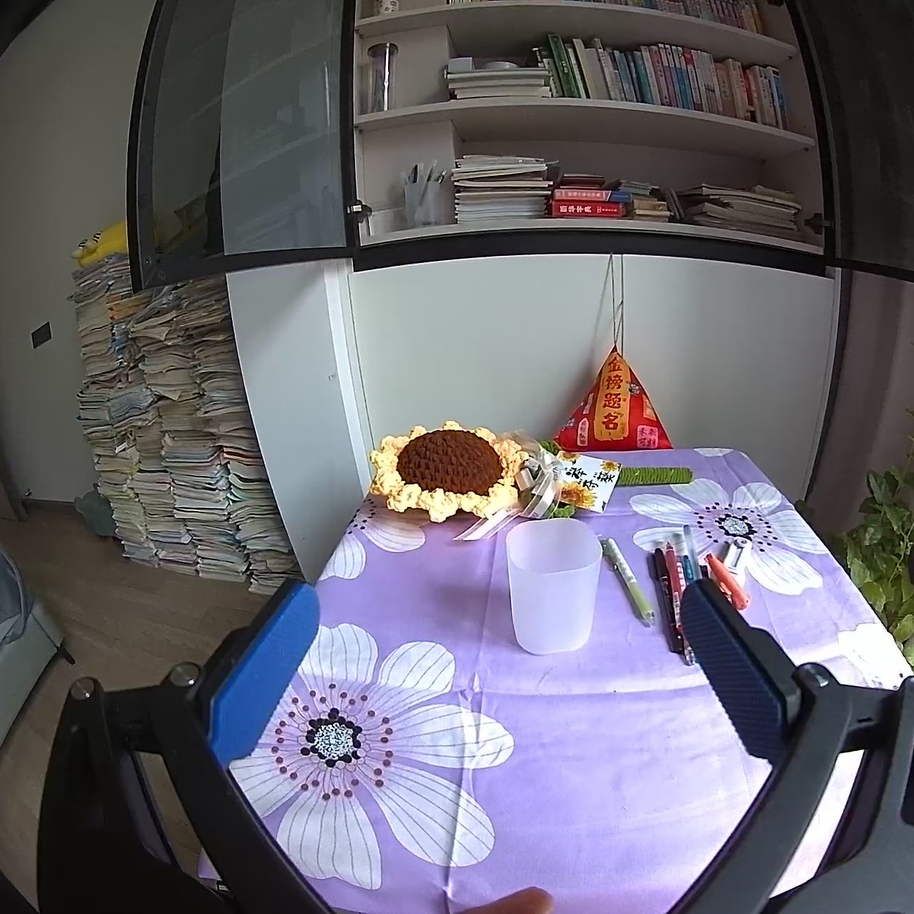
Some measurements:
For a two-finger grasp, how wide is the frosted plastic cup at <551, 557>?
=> 6.5 cm
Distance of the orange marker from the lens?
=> 38.4 cm
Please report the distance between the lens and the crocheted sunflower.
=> 51.0 cm
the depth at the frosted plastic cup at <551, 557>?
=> 35.2 cm
